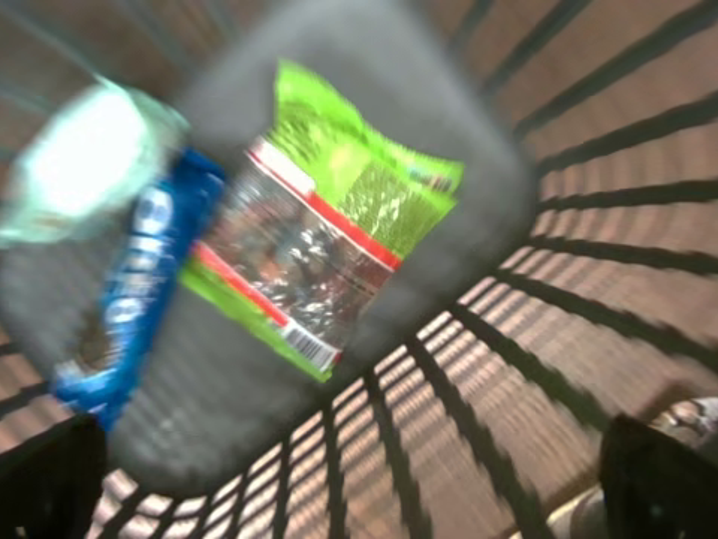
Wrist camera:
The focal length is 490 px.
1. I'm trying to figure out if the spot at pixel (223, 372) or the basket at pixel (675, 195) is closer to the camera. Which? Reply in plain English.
Measured from the camera, the closer of the spot at pixel (223, 372) and the basket at pixel (675, 195) is the basket at pixel (675, 195).
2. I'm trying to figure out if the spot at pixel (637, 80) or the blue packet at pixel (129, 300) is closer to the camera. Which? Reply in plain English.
Measured from the camera, the closer of the spot at pixel (637, 80) and the blue packet at pixel (129, 300) is the spot at pixel (637, 80).
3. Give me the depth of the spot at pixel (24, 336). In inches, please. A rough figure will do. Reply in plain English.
Seen from the camera, the spot at pixel (24, 336) lies at a depth of 13 inches.
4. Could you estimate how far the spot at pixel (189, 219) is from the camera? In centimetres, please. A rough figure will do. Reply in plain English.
The distance from the camera to the spot at pixel (189, 219) is 30 centimetres.
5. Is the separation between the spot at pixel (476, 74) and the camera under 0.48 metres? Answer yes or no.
Yes
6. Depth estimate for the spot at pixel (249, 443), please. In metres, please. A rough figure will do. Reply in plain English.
The estimated depth of the spot at pixel (249, 443) from the camera is 0.34 metres.
